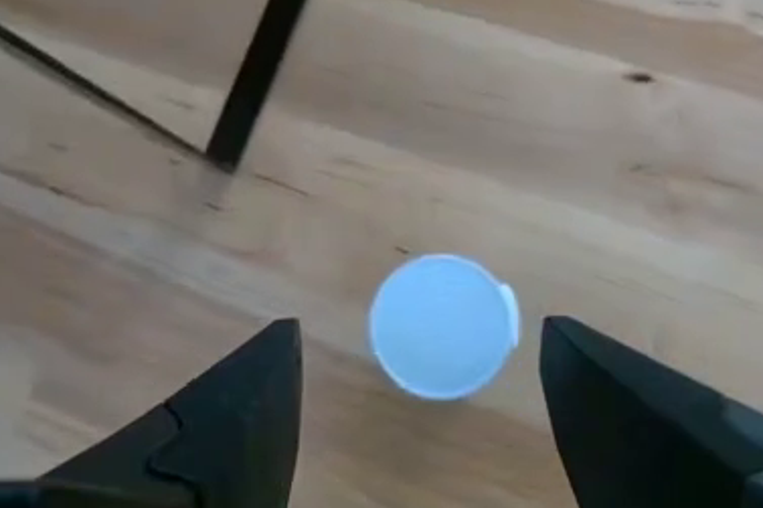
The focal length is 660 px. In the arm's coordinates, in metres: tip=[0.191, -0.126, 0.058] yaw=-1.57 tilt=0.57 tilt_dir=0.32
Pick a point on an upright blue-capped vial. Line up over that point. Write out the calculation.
Upright blue-capped vial: at (446, 326)
Where the gripper would land: (438, 344)
Offset right in the picture ≈ 0.001 m
Offset up in the picture ≈ 0.003 m
Picture right, in the arm's axes = (cos(yaw), sin(yaw)) = (cos(-1.57), sin(-1.57)) = (0.001, -1.000)
Picture up, in the arm's axes = (-sin(yaw), cos(yaw)) = (1.000, 0.001)
Move = offset right × picture right + offset up × picture up = 0.001 × (0.001, -1.000) + 0.003 × (1.000, 0.001) = (0.003, -0.001) m
New position = tip + move = (0.191, -0.126) + (0.003, -0.001) = (0.194, -0.127) m
Length of the move = √(0.003² + (-0.001)²) = 0.003 m
Already lined up (within 0.02 m)? 0.003 < 0.02, so yes
